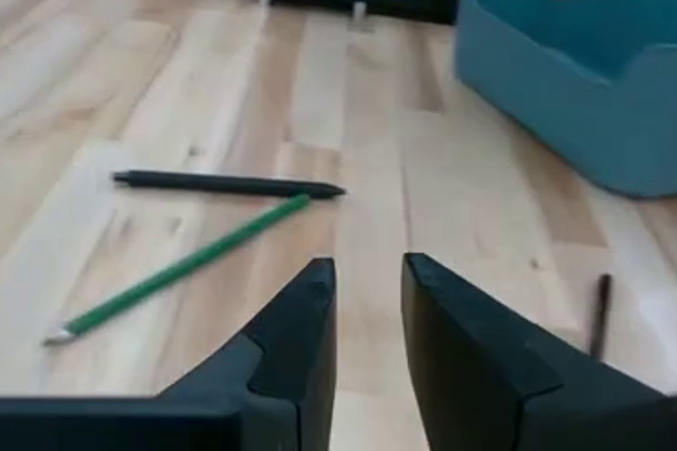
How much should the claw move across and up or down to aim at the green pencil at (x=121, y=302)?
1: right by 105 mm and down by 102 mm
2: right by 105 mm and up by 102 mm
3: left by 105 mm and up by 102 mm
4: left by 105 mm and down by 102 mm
4
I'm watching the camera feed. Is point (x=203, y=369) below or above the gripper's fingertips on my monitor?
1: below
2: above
1
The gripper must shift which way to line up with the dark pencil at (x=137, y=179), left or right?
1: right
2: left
2
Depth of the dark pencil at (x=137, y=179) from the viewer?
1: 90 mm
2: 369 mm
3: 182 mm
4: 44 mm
2
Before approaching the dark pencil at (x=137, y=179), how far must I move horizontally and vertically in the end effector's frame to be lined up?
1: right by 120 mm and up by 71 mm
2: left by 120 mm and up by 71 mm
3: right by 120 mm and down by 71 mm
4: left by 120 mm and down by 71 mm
4
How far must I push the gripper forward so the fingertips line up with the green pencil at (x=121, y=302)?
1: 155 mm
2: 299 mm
1
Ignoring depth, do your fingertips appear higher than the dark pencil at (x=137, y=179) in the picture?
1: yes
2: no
2
